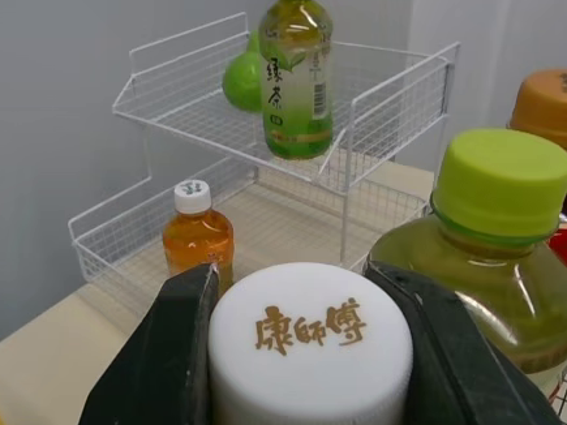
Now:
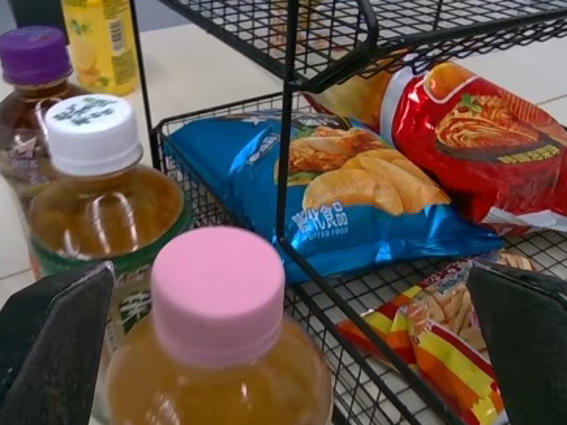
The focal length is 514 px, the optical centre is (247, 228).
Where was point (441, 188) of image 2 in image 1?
out of view
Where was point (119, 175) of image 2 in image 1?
moved
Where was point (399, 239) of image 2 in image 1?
out of view
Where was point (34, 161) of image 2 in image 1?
out of view
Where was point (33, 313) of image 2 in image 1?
on the gripper
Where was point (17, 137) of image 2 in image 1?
out of view
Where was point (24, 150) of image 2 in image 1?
out of view
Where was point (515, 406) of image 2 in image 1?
on the gripper
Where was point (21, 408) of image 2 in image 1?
on the gripper
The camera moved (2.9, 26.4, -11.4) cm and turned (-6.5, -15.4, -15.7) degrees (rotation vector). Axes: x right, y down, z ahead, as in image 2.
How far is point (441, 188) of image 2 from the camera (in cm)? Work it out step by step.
Match in image 1: out of view, so can't triangulate
Depth by eye ≈ 28.5 cm
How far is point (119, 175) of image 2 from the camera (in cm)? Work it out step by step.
Match in image 1: it moved, so can't triangulate
Depth by eye ≈ 17.4 cm
